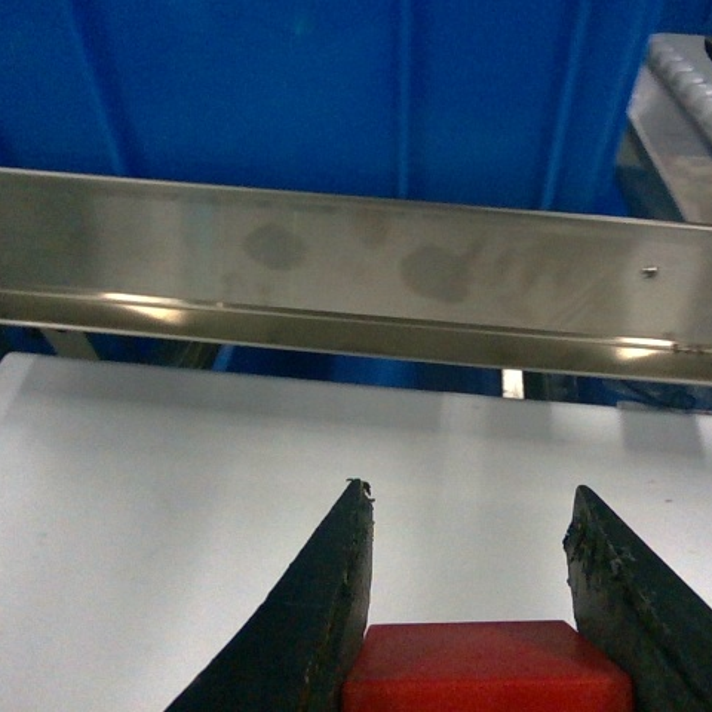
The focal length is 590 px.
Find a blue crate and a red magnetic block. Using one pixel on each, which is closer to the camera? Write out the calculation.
Blue crate: pixel (374, 89), depth ≈ 25.6 cm
Red magnetic block: pixel (484, 669), depth ≈ 7.2 cm
Compare the depths: 7.2 < 25.6
Answer: red magnetic block
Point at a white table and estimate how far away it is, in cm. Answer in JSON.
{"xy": [152, 506], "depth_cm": 37.3}
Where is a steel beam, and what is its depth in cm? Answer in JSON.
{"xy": [402, 273], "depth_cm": 29.3}
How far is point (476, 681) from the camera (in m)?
0.069
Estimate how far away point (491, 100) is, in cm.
25.3
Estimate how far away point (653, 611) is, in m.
0.070
